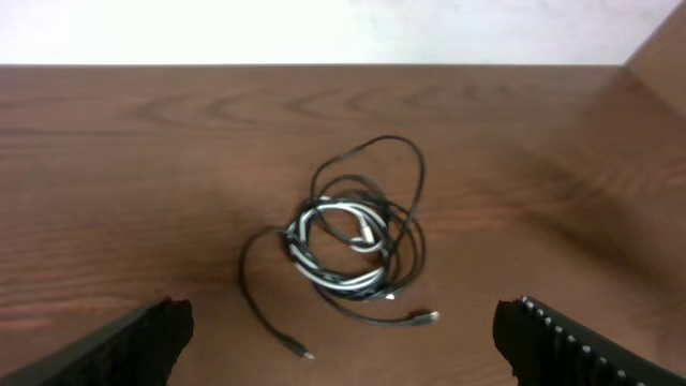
Say the depth of point <592, 197>.
1) 99.7 centimetres
2) 54.5 centimetres
2)

depth from camera for point <602, 131>
1) 37.0 centimetres
2) 67.8 centimetres
2)

I wonder if point <494, 95> is further away from the camera than point <304, 183>.
1) No
2) Yes
2)

Depth check: which is nearer the camera, point <581, 132> or point <255, 262>?
1) point <581, 132>
2) point <255, 262>
2)

distance from point <494, 95> to point <616, 256>?
1) 15.8 centimetres
2) 7.4 centimetres
3) 34.1 centimetres
3)

Is point <616, 256> less than 30 centimetres from the camera?
1) No
2) Yes
1)

